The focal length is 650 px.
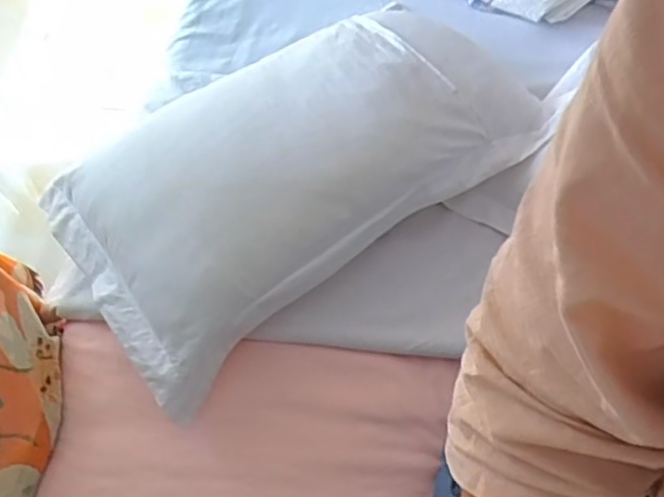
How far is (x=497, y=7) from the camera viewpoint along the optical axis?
1.211m

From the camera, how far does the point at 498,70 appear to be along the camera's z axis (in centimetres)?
102.2

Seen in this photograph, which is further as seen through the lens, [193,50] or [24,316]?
[193,50]

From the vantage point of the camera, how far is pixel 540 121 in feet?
3.223

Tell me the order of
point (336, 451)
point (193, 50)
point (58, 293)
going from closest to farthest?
point (336, 451)
point (58, 293)
point (193, 50)

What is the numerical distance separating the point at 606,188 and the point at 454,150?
71.9cm

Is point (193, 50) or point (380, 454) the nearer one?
point (380, 454)

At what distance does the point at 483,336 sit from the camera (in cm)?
32.1

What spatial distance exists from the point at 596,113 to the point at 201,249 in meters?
0.641

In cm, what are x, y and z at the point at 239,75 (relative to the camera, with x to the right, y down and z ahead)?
(-13.7, -25.5, 96.7)

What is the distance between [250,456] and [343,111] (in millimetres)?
463

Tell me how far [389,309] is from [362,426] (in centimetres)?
15.9

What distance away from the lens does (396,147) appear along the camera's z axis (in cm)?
86.5

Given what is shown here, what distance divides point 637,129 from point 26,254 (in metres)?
1.848

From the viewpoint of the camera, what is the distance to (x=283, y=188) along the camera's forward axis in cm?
82.0

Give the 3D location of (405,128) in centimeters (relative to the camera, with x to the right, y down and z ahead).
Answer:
(9.8, -16.0, 87.8)

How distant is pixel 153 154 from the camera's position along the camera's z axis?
84.0cm

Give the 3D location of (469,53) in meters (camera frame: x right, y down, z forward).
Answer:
(0.210, -0.298, 1.006)

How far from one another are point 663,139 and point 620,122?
0.012 m

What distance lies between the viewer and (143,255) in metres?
0.826

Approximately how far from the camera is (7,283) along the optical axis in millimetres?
868

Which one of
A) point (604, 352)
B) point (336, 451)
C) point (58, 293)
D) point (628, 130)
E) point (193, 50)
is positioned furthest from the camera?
point (193, 50)

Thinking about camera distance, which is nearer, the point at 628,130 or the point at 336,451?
the point at 628,130
